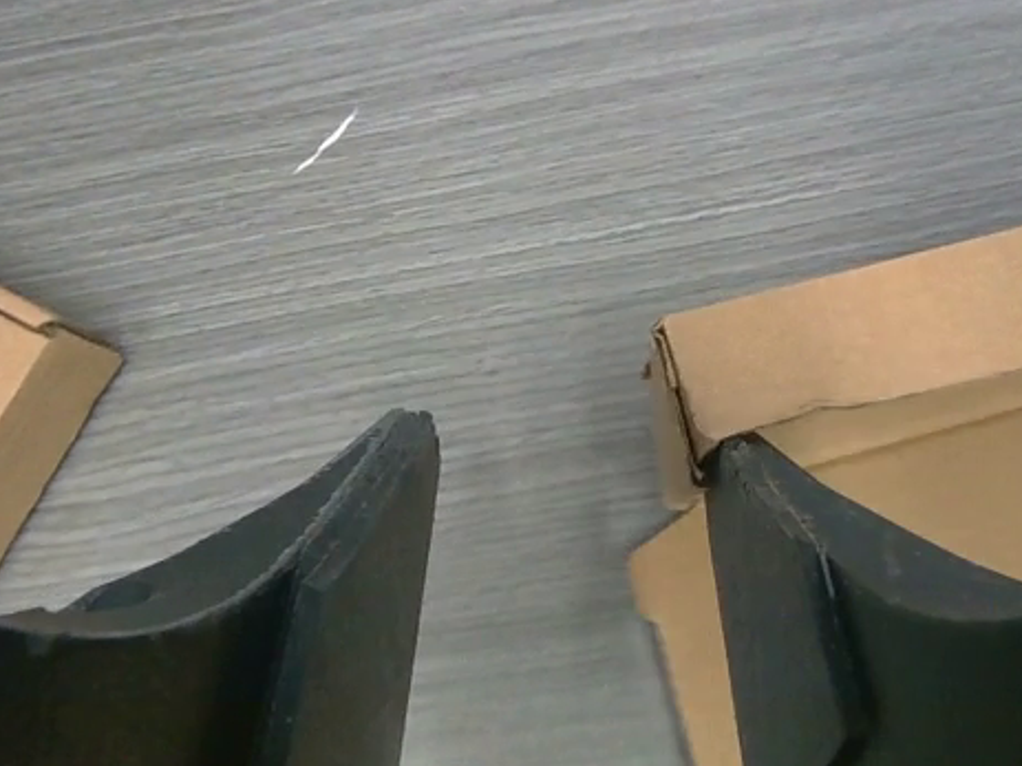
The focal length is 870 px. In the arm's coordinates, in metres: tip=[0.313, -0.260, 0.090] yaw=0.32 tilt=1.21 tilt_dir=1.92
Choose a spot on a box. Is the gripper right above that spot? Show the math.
Box: at (981, 369)
Going straight down, the gripper lands at: (593, 501)
Gap right in the image ≈ 0.068 m
Gap up in the image ≈ 0.009 m
Image right, in the arm's axes = (cos(yaw), sin(yaw)) = (cos(0.32), sin(0.32)) = (0.949, 0.315)
Image up, in the arm's axes = (-sin(yaw), cos(yaw)) = (-0.315, 0.949)
Move = gap right · image right + gap up · image up = 0.068 · (0.949, 0.315) + 0.009 · (-0.315, 0.949) = (0.062, 0.030) m
Goal = tip + move = (0.313, -0.260) + (0.062, 0.030) = (0.375, -0.230) m
Length of the move = √(0.062² + 0.030²) = 0.069 m
Lined up (within 0.02 m)? 0.069 ≥ 0.02, so no
